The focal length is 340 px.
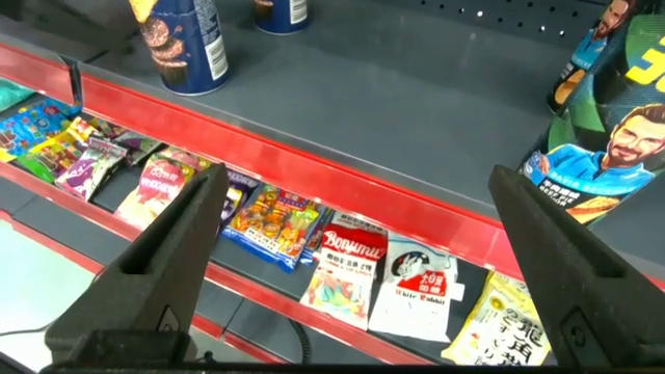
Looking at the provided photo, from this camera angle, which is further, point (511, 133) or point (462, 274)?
point (462, 274)

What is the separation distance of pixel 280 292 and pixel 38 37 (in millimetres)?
501

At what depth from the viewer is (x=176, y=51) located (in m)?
0.28

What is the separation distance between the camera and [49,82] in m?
0.37

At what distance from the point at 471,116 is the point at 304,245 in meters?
0.44

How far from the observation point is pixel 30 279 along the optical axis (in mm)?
1130

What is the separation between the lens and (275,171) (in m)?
0.30

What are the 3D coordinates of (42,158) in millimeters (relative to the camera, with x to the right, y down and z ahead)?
(-666, -67, 789)

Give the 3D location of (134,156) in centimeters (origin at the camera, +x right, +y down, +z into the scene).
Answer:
(-46.2, -7.3, 80.4)

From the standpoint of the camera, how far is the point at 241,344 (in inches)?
38.12

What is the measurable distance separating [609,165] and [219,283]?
2.135 feet

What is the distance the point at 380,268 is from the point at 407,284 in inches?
2.22

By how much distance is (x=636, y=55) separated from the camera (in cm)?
17.2

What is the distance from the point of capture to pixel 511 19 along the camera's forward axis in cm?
42.6

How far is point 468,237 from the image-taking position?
26.5 cm

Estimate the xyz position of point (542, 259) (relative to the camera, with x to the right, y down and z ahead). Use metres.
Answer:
(0.062, 0.021, 0.100)

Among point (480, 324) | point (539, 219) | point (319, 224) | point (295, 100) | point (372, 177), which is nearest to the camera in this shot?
point (539, 219)

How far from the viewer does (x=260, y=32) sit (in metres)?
0.40

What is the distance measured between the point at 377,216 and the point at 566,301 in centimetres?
19.9

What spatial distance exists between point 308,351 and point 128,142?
713 millimetres

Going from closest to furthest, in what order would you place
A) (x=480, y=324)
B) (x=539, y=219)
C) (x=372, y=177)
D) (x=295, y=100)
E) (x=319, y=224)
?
(x=539, y=219), (x=372, y=177), (x=295, y=100), (x=480, y=324), (x=319, y=224)

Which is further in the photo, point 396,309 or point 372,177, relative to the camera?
point 396,309
